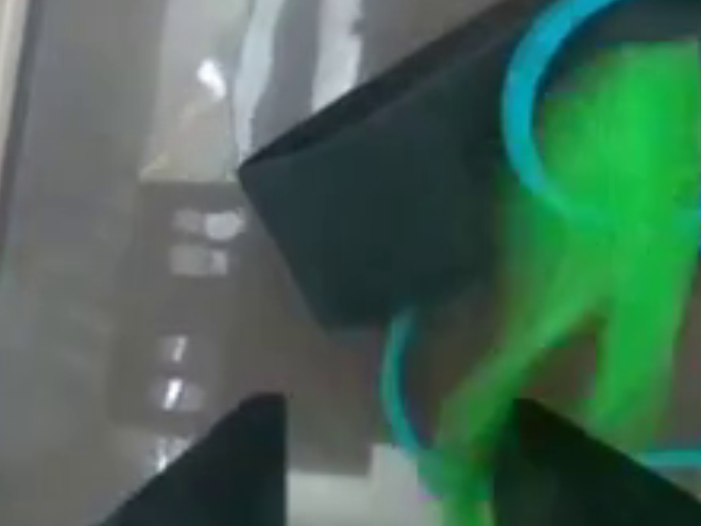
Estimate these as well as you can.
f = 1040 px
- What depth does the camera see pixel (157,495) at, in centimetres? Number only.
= 8.0
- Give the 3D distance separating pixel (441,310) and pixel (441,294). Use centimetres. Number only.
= 1.0
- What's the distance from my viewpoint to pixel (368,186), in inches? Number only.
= 4.3
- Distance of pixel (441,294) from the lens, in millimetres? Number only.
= 111
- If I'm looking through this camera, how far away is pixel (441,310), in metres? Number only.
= 0.120
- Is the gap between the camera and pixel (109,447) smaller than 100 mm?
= no
